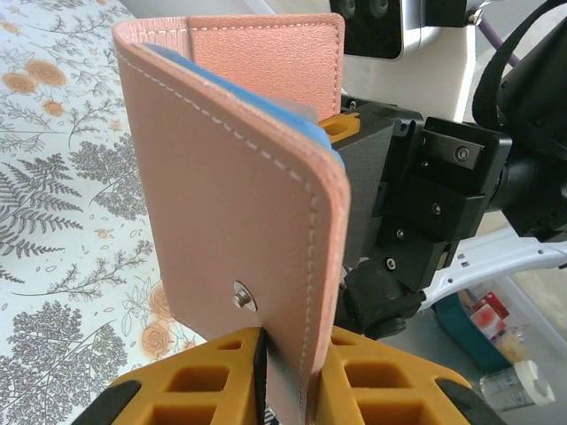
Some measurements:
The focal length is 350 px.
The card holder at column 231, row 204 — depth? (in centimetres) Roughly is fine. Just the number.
8
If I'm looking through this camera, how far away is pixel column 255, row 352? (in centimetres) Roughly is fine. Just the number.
8
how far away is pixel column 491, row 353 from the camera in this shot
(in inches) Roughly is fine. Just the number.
29
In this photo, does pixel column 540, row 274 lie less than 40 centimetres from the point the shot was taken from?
no
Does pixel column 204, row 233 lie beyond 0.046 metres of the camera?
yes
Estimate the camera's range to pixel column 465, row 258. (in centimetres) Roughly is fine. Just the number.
41
